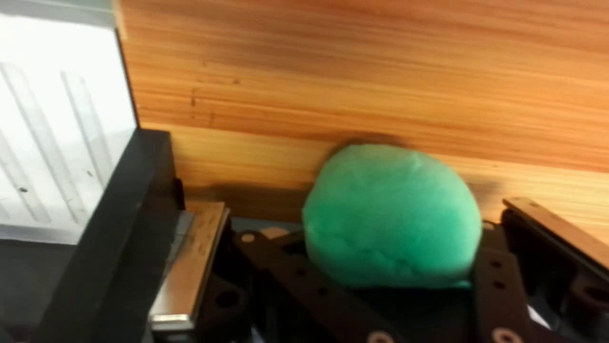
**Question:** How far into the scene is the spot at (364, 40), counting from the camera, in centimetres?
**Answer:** 10

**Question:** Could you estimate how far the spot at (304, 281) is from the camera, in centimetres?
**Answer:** 9

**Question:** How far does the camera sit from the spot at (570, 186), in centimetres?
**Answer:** 14

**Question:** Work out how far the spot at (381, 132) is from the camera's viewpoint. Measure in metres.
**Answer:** 0.12

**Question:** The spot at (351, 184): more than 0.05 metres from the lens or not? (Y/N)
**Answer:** Y.

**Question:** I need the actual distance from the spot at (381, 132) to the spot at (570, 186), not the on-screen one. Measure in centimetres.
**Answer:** 8

